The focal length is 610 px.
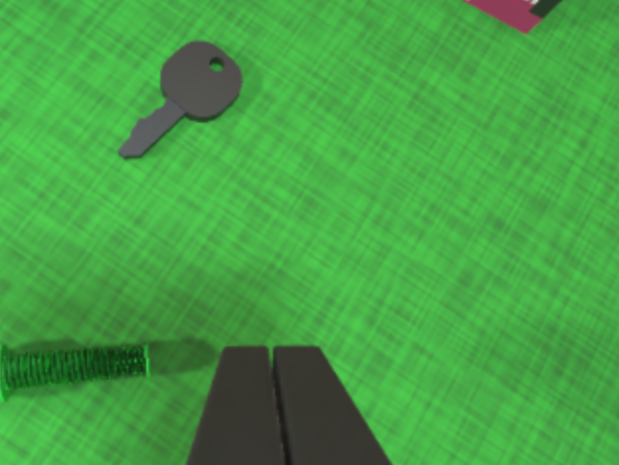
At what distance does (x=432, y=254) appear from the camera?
0.161m

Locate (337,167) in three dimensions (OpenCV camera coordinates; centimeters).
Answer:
(0.6, -1.7, 16.1)

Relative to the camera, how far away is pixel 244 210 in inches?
5.96

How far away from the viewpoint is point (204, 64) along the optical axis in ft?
0.510

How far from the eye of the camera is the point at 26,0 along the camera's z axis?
151 mm

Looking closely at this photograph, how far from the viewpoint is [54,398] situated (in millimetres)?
128

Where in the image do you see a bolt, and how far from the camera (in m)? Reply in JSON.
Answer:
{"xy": [50, 369], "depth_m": 0.120}

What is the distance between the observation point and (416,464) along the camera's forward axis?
5.75 inches

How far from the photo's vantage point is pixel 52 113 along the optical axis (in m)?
0.145

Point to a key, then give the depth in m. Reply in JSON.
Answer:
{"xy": [186, 93], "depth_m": 0.152}

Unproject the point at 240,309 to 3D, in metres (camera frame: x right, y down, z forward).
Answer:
(-0.017, 0.019, 0.145)

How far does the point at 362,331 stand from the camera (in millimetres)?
151
